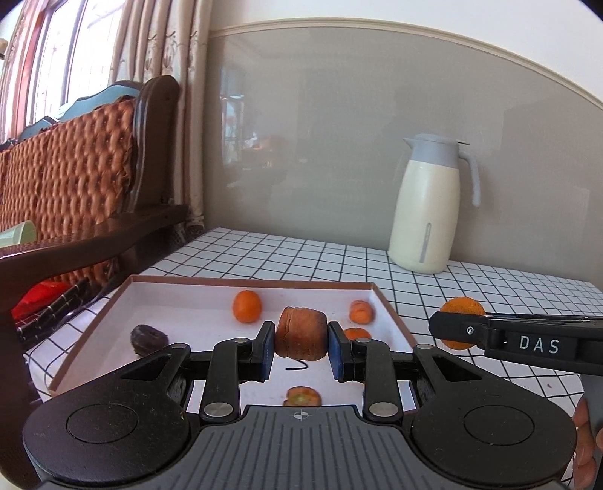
whats closer to the camera the dark brown wrinkled fruit at pixel (148,339) or the small tangerine at pixel (246,306)
=> The dark brown wrinkled fruit
Does the spot at (91,121) lie farther from the camera than the spot at (265,306)?
=> Yep
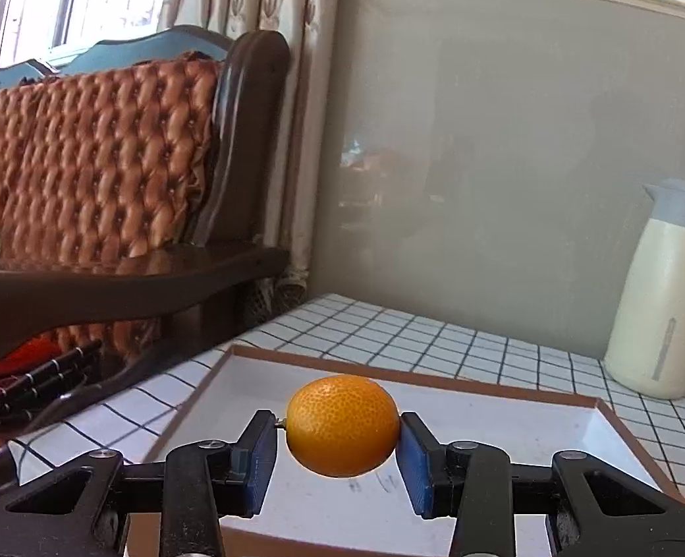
whats closer to the camera the white shallow tray at pixel (503,417) or the spot at (170,338)
=> The white shallow tray at pixel (503,417)
Does the small orange kumquat at pixel (343,425) lie farther from the camera than the wooden sofa at pixel (75,193)?
=> Nope
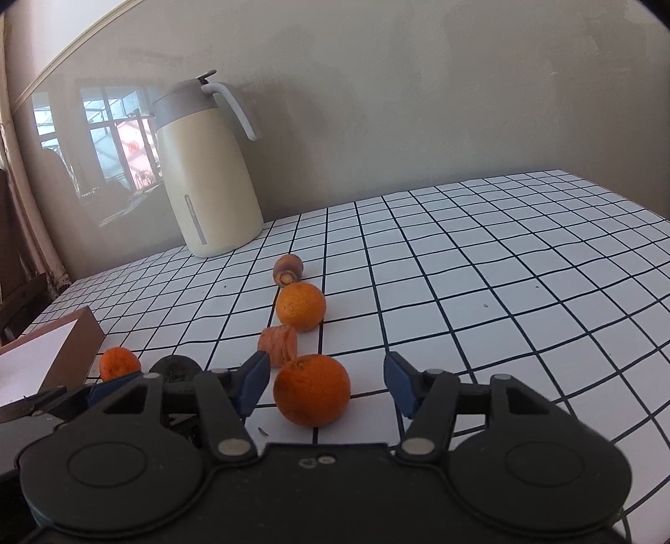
whats closer to the camera the spot at (547,139) or the orange at pixel (312,388)
=> The orange at pixel (312,388)
Does the ridged carrot chunk at pixel (278,345) lie farther from the camera than the spot at (500,67)?
=> Nope
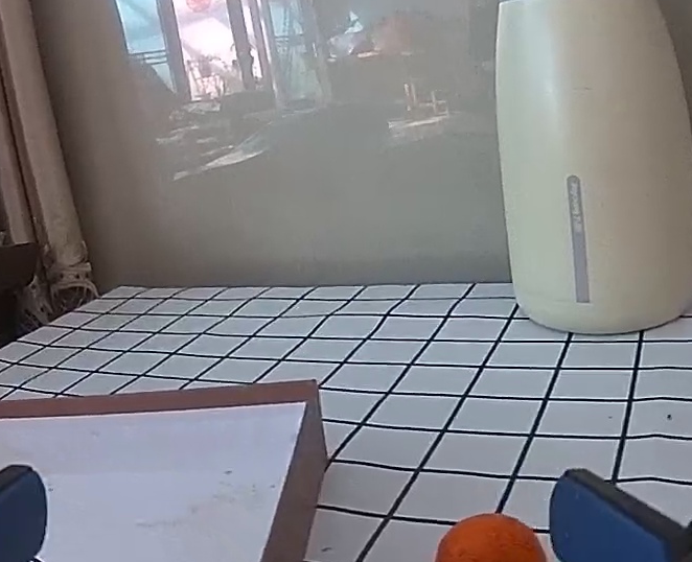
whats closer to the camera the cream thermos jug at pixel (598,125) or the shallow white box tray at pixel (154,449)
=> The shallow white box tray
Does the spot at (491,110) lie farther from the camera than the spot at (65,472)?
=> Yep
